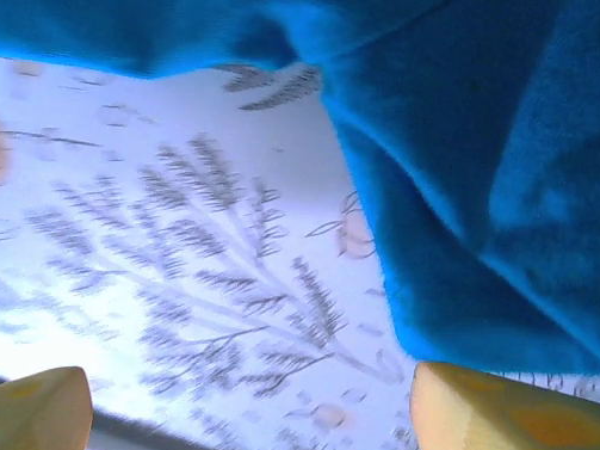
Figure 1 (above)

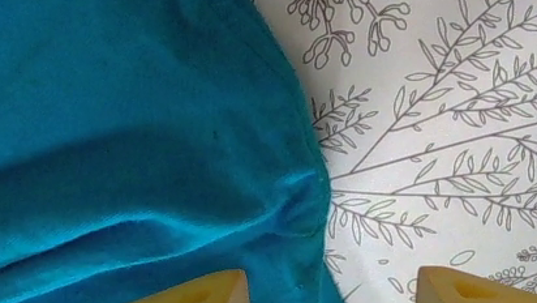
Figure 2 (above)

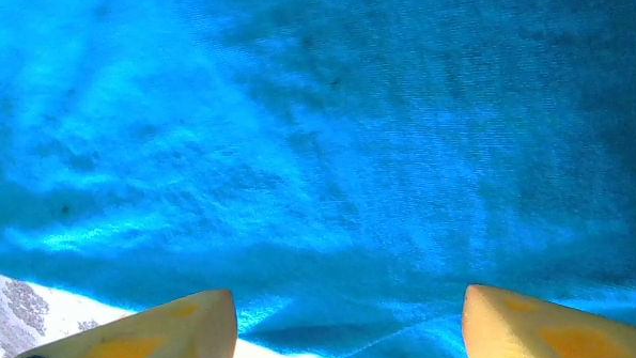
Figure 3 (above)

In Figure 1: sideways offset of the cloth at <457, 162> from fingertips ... 4.1 centimetres right
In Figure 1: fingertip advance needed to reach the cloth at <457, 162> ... 1.7 centimetres
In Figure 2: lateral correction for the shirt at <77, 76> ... Left
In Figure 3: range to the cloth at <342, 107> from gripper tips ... 5.9 centimetres
